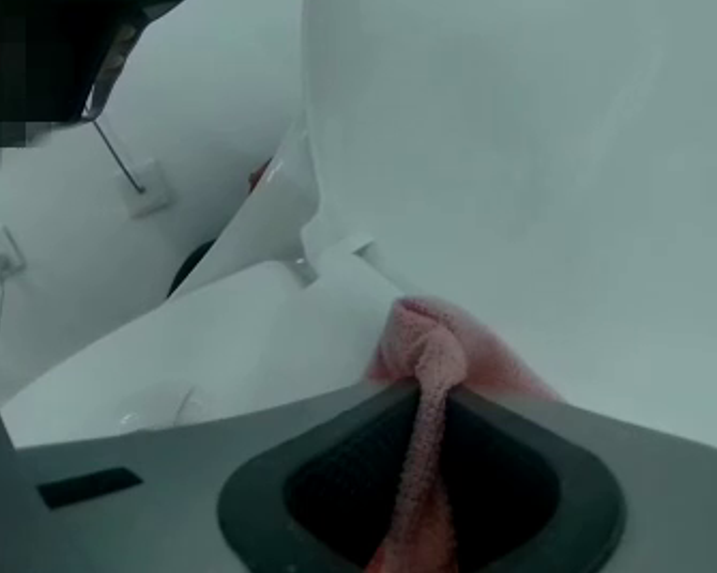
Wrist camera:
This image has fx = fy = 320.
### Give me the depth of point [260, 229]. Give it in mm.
roughly 234 millimetres

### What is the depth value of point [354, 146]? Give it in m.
roughly 0.173 metres

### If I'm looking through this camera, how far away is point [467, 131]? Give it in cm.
roughly 11.1 centimetres

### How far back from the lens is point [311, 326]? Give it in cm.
roughly 17.5 centimetres

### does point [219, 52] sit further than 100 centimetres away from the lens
no

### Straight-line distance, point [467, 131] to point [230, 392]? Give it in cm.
roughly 16.4 centimetres

